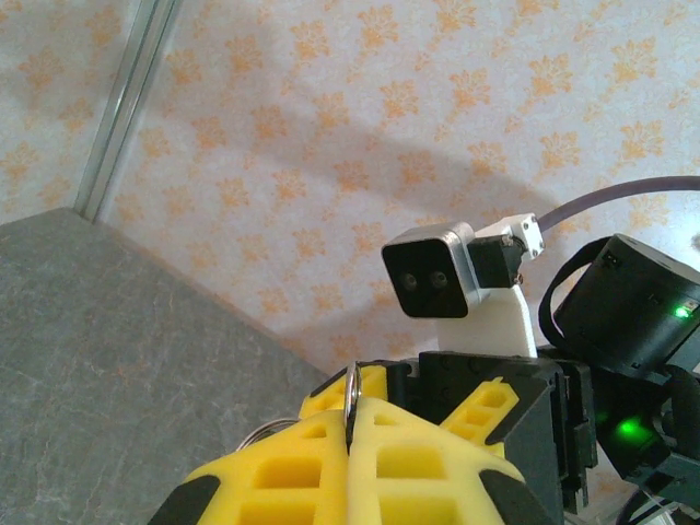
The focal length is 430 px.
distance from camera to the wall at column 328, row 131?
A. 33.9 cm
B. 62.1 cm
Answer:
B
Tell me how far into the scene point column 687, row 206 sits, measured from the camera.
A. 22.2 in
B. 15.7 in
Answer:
A
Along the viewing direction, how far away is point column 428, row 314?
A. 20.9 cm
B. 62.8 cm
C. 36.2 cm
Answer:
A
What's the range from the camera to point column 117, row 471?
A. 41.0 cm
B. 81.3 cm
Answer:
A
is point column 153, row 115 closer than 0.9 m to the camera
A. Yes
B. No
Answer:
A
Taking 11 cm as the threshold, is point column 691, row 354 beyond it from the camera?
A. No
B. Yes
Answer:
B
